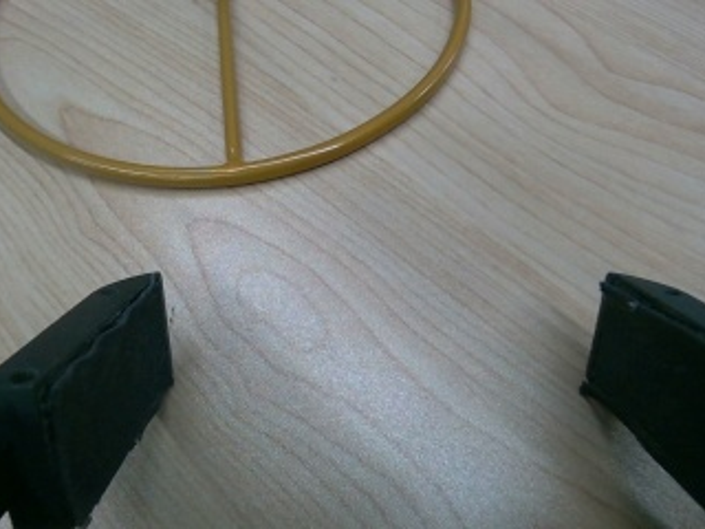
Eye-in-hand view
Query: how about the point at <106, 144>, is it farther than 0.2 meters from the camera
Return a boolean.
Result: false
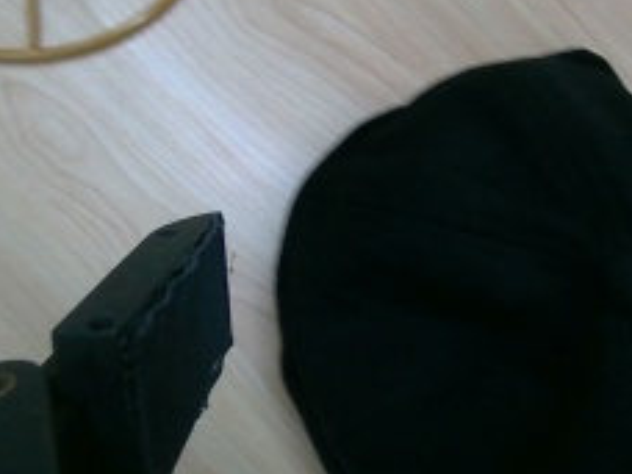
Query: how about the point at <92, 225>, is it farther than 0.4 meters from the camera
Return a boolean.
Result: false
